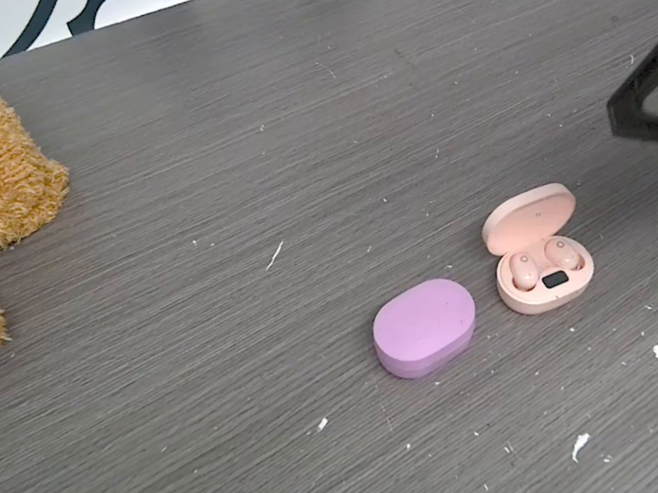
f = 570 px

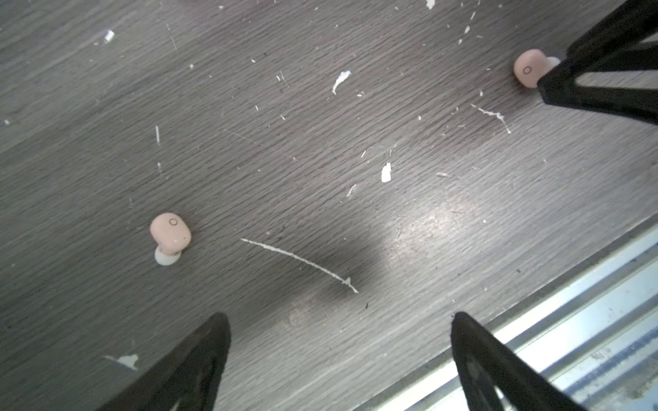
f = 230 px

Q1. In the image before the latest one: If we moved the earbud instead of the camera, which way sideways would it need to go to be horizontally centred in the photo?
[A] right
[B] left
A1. B

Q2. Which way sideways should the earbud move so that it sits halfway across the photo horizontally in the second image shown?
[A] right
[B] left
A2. A

